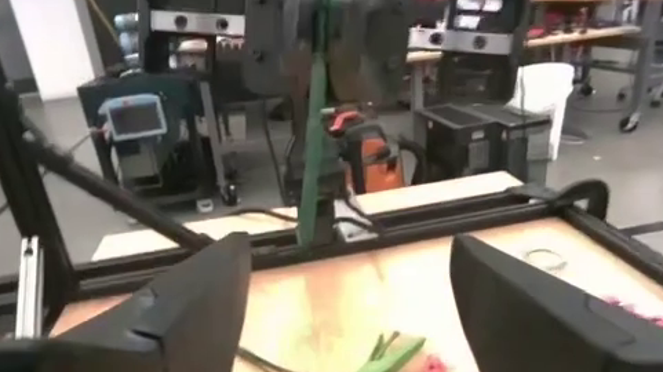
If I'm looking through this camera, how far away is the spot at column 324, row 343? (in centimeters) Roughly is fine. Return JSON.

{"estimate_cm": 49}

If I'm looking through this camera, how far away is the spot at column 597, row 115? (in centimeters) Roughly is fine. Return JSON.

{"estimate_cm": 371}

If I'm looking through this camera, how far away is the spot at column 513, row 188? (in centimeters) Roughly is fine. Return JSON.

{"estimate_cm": 74}

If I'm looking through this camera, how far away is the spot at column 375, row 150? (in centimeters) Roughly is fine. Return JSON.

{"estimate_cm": 214}

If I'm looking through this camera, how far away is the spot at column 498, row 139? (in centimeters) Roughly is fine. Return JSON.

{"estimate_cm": 223}

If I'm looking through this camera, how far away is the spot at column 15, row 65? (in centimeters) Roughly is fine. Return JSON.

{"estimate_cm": 451}

